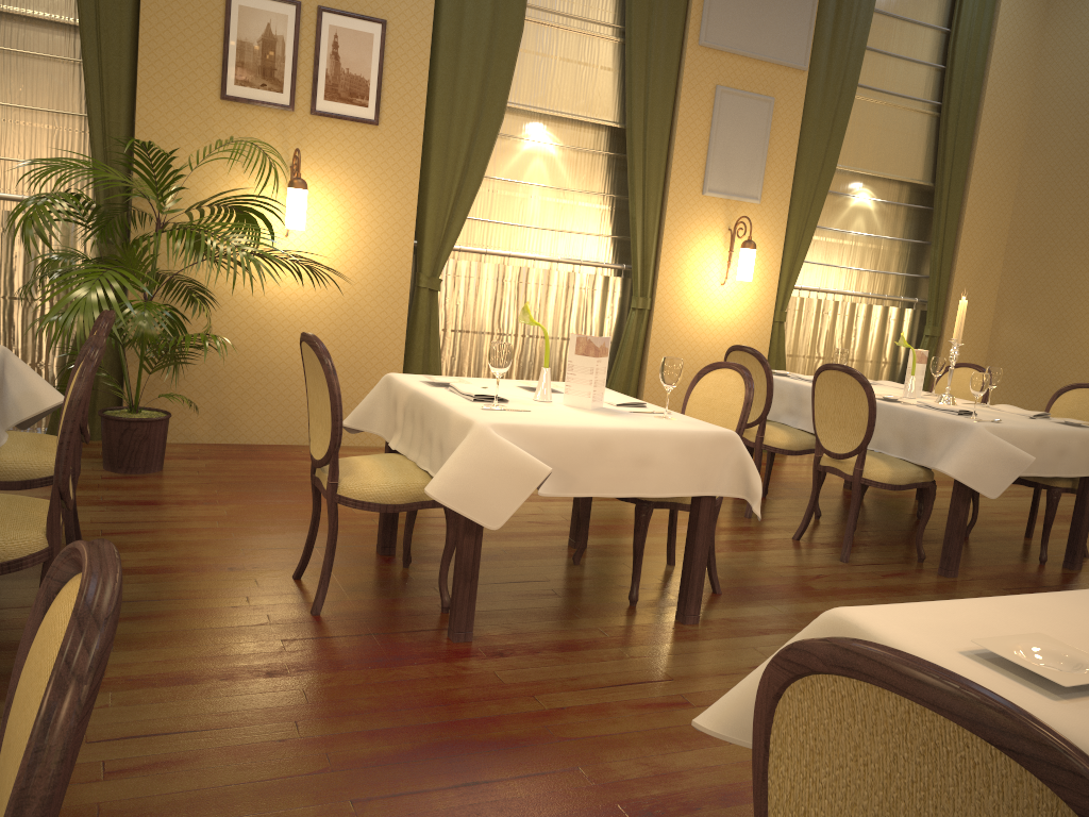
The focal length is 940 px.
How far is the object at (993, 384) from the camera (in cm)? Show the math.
Opposite edges: (994, 367), (989, 407)
True size ≈ 22.8 cm
Size in the image = √((994 - 989)² + (407 - 367)²) = 40 px
Depth = focal length × true size / size in the image = 940 × 22.8 / 40 = 535.8 cm
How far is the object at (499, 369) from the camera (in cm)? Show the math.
Opposite edges: (496, 337), (496, 409)
True size ≈ 25.5 cm
Size in the image = 409 - 337 = 72 px
Depth = focal length × true size / size in the image = 940 × 25.5 / 72 = 332.9 cm
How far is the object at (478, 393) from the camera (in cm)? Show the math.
Opposite edges: (449, 389), (507, 399)
True size ≈ 22.2 cm
Size in the image = √((507 - 449)² + (399 - 389)²) = 59 px
Depth = focal length × true size / size in the image = 940 × 22.2 / 59 = 353.7 cm
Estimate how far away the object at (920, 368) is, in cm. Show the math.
Opposite edges: (920, 348), (910, 399)
True size ≈ 30.1 cm
Size in the image = √((920 - 910)² + (399 - 348)²) = 52 px
Depth = focal length × true size / size in the image = 940 × 30.1 / 52 = 544.1 cm
